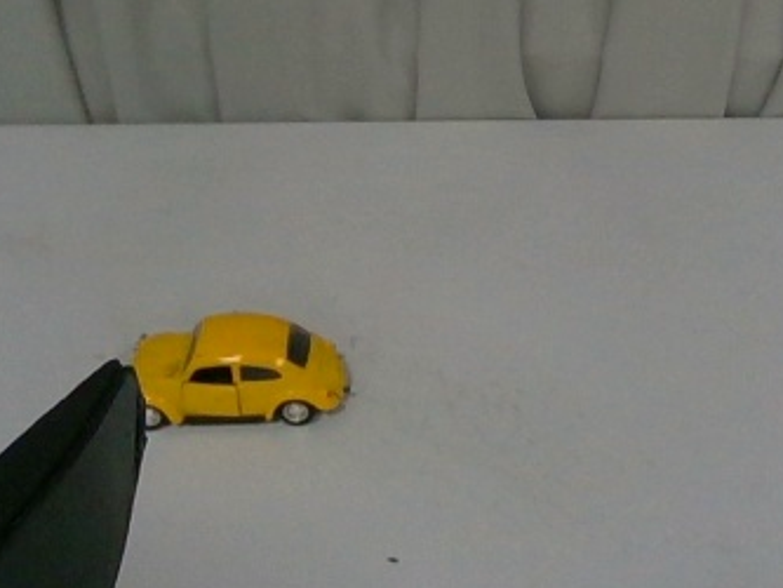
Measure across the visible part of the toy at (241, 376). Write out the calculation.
Physical size ≈ 4.7 cm
Endpoints: (240, 313), (243, 419)
Size in the image = √((243 − 240)² + (419 − 313)²) = 106 px
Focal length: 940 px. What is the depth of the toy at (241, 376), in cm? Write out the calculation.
Depth = focal length × physical size / size in the image = 940 × 4.7 / 106 = 41.7 cm
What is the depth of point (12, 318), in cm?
51.0
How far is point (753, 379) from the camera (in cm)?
46.4
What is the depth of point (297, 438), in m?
0.433
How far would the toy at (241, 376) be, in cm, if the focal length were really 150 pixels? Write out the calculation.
Depth = focal length × physical size / size in the image = 150 × 4.7 / 106 = 6.7 cm
